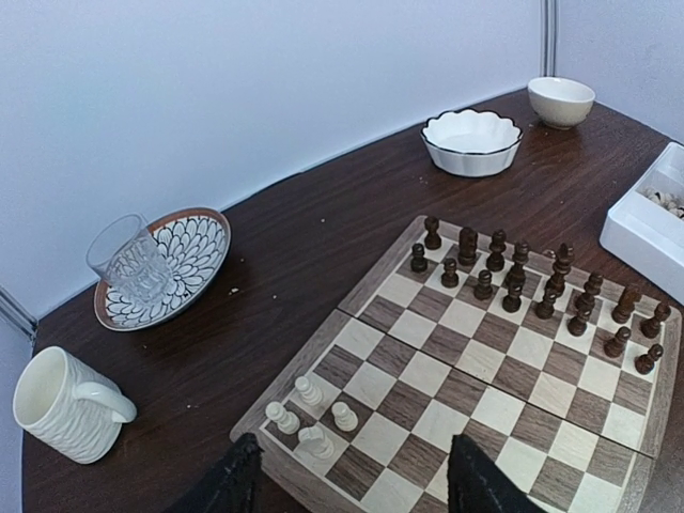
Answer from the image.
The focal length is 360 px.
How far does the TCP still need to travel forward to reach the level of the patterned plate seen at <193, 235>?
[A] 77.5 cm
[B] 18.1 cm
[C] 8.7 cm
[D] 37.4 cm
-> D
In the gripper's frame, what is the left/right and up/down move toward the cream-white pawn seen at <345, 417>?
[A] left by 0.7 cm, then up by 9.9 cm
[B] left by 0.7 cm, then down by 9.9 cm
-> B
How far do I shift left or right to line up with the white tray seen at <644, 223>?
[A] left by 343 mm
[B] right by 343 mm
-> B
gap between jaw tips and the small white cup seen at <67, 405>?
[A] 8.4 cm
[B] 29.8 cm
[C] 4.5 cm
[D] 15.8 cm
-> B
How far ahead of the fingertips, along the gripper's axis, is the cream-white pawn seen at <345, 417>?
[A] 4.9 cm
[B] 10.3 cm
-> B
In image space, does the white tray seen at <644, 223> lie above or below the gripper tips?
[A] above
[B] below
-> A
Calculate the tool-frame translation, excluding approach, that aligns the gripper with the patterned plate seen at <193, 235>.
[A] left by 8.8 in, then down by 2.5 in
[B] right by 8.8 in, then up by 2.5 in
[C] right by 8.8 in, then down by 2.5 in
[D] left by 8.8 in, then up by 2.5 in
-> A
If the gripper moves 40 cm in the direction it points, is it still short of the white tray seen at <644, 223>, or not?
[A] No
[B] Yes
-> A
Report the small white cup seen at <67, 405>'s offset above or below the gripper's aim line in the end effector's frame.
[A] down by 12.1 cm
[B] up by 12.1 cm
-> A
